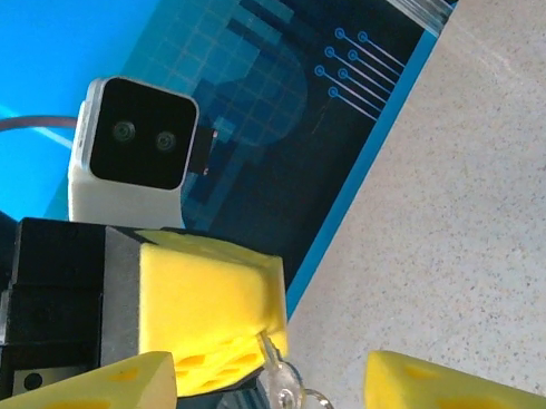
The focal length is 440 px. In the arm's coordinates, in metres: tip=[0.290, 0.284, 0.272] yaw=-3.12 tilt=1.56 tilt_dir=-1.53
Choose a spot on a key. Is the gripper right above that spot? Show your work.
Key: at (283, 385)
Going straight down, the gripper lands: right of the picture
Gap right in the picture ≈ -0.008 m
Gap up in the picture ≈ 0.007 m
Picture right, in the arm's axes = (cos(yaw), sin(yaw)) = (cos(-3.12), sin(-3.12)) = (-1.000, -0.022)
Picture up, in the arm's axes = (-sin(yaw), cos(yaw)) = (0.022, -1.000)
Move = gap right · picture right + gap up · picture up = -0.008 · (-1.000, -0.022) + 0.007 · (0.022, -1.000) = (0.008, -0.007) m
Goal = tip + move = (0.290, 0.284) + (0.008, -0.007) = (0.298, 0.277) m
Length of the move = √(0.008² + (-0.007)²) = 0.011 m
Lined up (within 0.02 m)? 0.011 < 0.02, so yes
